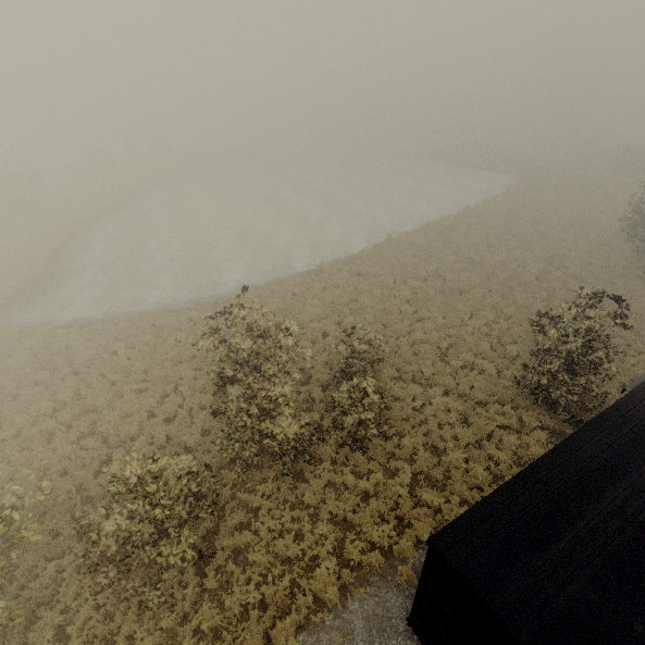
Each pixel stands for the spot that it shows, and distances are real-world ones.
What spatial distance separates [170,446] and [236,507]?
337cm

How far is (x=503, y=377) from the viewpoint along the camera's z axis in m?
15.0

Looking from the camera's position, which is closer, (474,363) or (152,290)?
(474,363)

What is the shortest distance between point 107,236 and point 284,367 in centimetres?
3001

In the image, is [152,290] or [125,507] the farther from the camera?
[152,290]

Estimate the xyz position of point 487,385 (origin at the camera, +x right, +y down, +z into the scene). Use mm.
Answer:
(6893, 2624, 14608)

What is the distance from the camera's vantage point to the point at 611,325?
35.0 feet

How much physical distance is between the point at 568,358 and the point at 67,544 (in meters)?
16.1

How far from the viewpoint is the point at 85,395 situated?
15.2 m

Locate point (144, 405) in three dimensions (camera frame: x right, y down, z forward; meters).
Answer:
(-7.36, 3.40, 14.35)

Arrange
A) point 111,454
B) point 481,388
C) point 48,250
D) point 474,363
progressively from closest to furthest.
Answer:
point 111,454 → point 481,388 → point 474,363 → point 48,250

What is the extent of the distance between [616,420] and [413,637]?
6.43 metres

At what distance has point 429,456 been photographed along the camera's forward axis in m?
12.1

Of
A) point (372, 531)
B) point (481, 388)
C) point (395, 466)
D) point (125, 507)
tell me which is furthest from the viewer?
point (481, 388)

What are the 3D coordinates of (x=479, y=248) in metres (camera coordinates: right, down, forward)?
(11.34, -5.38, 25.22)

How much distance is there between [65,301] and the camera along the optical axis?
22.8 metres

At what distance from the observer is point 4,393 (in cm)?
1529

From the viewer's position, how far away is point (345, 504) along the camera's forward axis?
434 inches

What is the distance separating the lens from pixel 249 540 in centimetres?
1007

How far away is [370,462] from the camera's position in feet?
39.4

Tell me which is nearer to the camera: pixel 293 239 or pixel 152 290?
pixel 152 290
